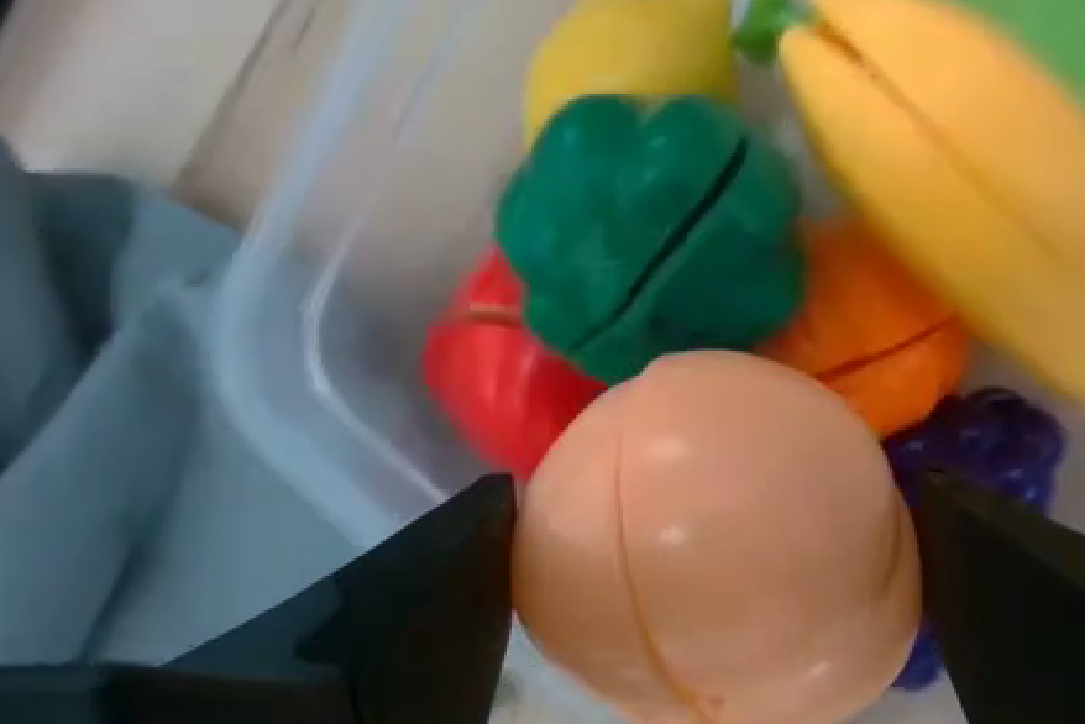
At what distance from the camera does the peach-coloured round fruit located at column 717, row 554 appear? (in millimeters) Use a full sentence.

From the viewpoint of this photo, the peach-coloured round fruit located at column 717, row 554 is 88 millimeters away.

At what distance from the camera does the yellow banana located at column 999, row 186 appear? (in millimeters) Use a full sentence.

From the viewpoint of this photo, the yellow banana located at column 999, row 186 is 106 millimeters away.

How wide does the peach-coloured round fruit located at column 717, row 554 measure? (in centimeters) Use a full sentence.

The true width of the peach-coloured round fruit located at column 717, row 554 is 5.0 centimeters.

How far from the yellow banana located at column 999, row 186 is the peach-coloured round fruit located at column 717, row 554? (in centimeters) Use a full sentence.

Going straight from the peach-coloured round fruit located at column 717, row 554 to the yellow banana located at column 999, row 186 covers 6.2 centimeters.

